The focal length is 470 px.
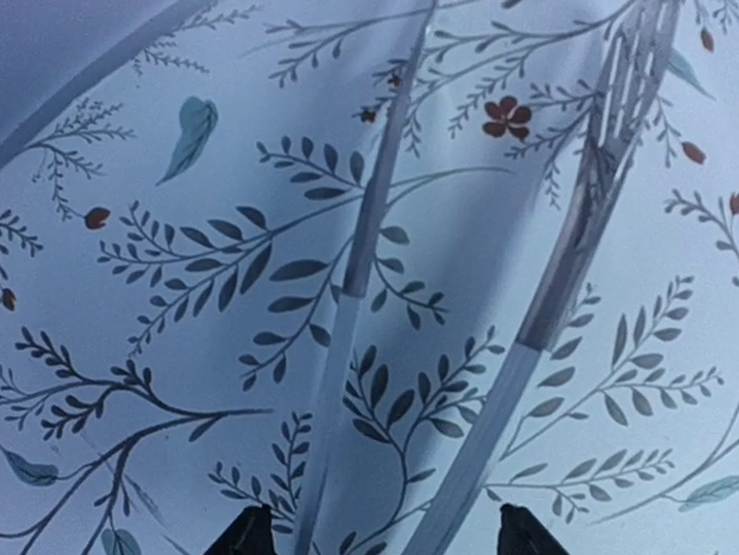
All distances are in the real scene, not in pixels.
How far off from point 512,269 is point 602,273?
2.7 centimetres

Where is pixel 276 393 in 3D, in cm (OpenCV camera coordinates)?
(-2.5, 3.1, 12.1)

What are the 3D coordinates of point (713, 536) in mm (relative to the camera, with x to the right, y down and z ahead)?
(117, 88, 114)

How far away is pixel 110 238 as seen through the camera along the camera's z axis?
0.413 ft

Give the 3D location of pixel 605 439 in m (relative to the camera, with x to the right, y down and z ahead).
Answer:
(0.068, 0.046, 0.118)

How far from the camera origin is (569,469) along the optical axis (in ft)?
0.387

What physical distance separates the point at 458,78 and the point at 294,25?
0.053 m

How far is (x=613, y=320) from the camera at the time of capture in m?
0.121

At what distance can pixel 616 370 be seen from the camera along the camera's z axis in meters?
0.120

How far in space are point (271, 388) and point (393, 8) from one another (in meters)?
0.118

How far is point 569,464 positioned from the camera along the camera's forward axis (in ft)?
0.387

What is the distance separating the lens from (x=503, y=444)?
0.119m

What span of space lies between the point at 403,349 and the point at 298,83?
81 millimetres

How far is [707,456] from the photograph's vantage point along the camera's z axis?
11.7cm

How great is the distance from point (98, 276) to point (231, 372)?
5.1 centimetres

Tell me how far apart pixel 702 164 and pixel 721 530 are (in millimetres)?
126

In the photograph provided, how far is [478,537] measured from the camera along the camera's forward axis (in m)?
0.117

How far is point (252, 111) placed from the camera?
0.128 meters
